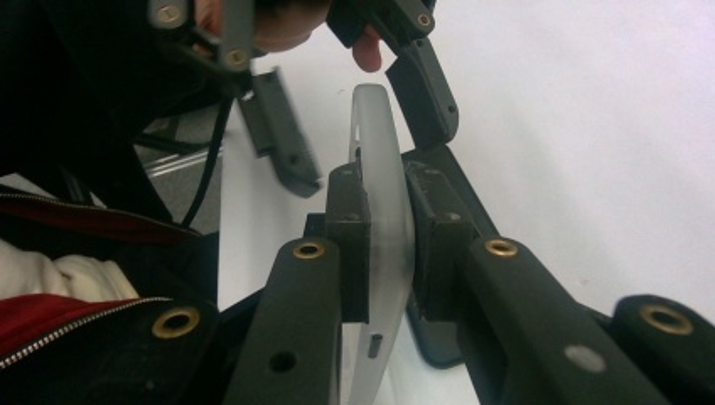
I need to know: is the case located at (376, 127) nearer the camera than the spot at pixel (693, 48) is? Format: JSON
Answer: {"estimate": true}
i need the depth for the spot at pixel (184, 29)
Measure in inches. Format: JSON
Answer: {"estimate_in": 4.4}
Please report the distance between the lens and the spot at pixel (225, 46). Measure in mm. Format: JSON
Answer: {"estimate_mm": 114}
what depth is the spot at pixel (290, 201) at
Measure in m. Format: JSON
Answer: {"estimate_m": 0.313}
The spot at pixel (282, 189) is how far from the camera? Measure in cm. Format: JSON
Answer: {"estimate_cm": 32.3}
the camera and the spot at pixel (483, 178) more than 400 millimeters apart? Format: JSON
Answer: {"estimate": false}
